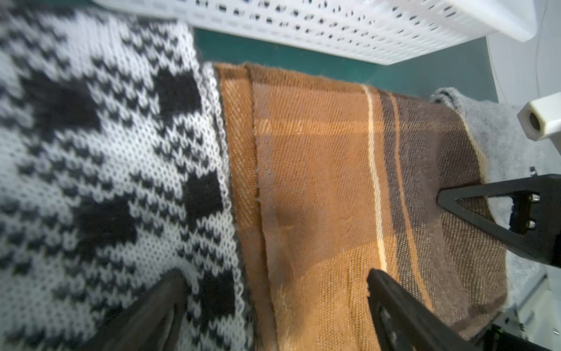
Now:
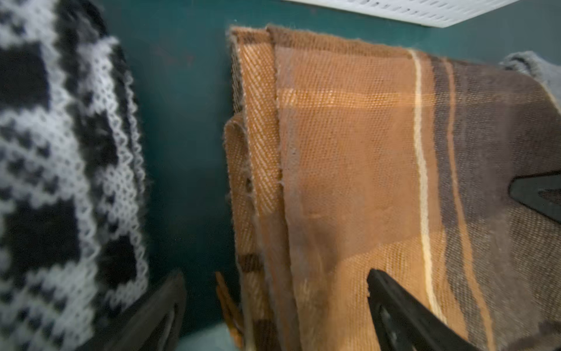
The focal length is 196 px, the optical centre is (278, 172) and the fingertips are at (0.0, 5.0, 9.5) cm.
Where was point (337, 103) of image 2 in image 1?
[305, 131]
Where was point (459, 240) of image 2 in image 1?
[407, 243]
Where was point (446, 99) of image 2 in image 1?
[392, 126]
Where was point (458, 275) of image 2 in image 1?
[407, 272]
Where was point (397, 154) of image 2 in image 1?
[355, 172]
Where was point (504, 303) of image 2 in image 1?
[442, 294]
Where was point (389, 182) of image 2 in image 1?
[349, 195]
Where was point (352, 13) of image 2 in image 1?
[310, 51]
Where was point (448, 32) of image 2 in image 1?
[390, 69]
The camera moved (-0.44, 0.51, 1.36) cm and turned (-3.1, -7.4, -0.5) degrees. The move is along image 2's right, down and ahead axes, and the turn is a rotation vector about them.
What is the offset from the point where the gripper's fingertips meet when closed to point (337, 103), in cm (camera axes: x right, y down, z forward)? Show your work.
In image 1: (305, 131)
Lens distortion: small, but non-square pixels can throw off triangulation
Depth: about 10.4 cm
Right of the camera: about 3.2 cm
Down from the camera: about -3.4 cm
From the fingertips = (right, down, depth) - fingertips = (3.2, -3.4, 10.4) - (0.0, 5.0, 9.5) = (3.2, -8.4, 0.9) cm
Is that point where the fingertips would close? no
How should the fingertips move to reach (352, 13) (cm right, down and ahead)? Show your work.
In image 1: (310, 51)
Lens distortion: small
Without the rotation = (310, 51) rotated by (3.1, 7.4, 0.5) degrees = (340, 32)
Disparity in y = 32 - 13 = 19 px
Pixels from centre = 32 - 172 = -140 px
Depth = (focal length * move down - pixels from centre * move ahead) / disparity = (196 * 0.51 - (-140) * 1.36) / 19 = (99.96 - (-190.4)) / 19 = 290.36 / 19 = 15.3 cm
Right of the camera: about 5.8 cm
Down from the camera: about -11.6 cm
From the fingertips = (right, down, depth) - fingertips = (5.8, -11.6, 15.3) - (0.0, 5.0, 9.5) = (5.8, -16.6, 5.8) cm
Is that point where the fingertips would close? no
